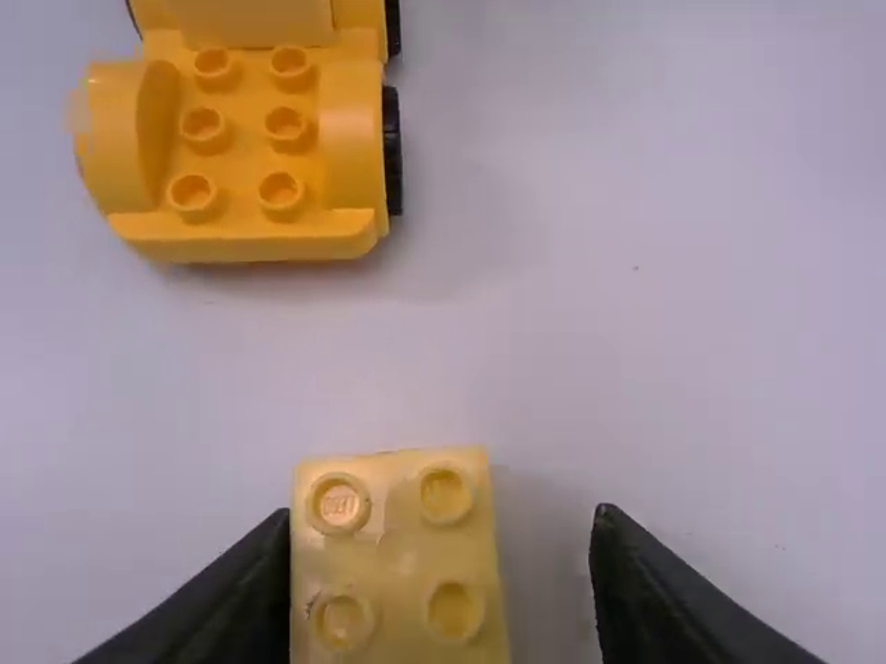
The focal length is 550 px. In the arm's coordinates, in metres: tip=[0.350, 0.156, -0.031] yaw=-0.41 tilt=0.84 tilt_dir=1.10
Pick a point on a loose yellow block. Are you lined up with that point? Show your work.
Loose yellow block: pixel (395, 554)
Spot straight below the gripper: (448, 537)
Gap right in the picture ≈ -0.009 m
Gap up in the picture ≈ -0.003 m
Picture right, in the arm's axes = (cos(yaw), sin(yaw)) = (cos(-0.41), sin(-0.41)) = (0.917, -0.399)
Picture up, in the arm's axes = (-sin(yaw), cos(yaw)) = (0.399, 0.917)
Move = gap right × picture right + gap up × picture up = -0.009 × (0.917, -0.399) + (-0.003) × (0.399, 0.917) = (-0.009, 0.001) m
New position = tip + move = (0.350, 0.156) + (-0.009, 0.001) = (0.341, 0.157) m
Distance to move = √((-0.009)² + 0.001²) = 0.009 m
Lined up (within 0.02 m)? 0.009 < 0.02, so yes
